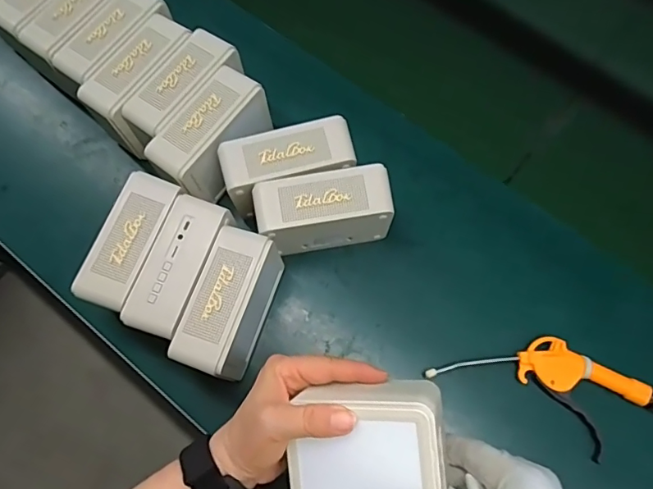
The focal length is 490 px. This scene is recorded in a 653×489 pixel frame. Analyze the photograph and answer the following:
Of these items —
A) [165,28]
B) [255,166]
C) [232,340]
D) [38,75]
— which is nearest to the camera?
[232,340]

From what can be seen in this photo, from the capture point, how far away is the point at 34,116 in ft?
2.119

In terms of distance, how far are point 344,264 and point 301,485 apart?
0.285 meters

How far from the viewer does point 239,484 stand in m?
0.340

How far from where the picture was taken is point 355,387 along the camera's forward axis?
1.168 ft

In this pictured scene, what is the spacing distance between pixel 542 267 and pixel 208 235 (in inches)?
14.87

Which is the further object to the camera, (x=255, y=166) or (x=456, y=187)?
(x=456, y=187)

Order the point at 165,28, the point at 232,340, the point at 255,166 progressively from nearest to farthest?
the point at 232,340 → the point at 255,166 → the point at 165,28

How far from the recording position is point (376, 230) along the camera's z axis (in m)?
0.562

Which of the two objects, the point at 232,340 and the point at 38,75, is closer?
the point at 232,340

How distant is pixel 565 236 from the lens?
57.5 centimetres

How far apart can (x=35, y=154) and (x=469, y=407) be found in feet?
1.984

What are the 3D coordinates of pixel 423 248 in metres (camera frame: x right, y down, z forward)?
(0.116, 0.004, 0.586)

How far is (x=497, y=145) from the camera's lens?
0.622 metres

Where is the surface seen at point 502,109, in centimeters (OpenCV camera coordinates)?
(22.0, -16.9, 61.6)

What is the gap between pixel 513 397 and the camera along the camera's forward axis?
20.68 inches

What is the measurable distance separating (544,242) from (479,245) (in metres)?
0.074

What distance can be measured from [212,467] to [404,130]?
1.470 feet

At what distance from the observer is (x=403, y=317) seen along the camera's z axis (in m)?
0.557

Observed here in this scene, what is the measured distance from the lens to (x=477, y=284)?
1.863 ft

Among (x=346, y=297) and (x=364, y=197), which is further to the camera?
(x=346, y=297)

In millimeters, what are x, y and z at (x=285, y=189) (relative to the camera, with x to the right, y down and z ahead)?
(-41, -55, 492)

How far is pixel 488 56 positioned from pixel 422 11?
0.099 meters
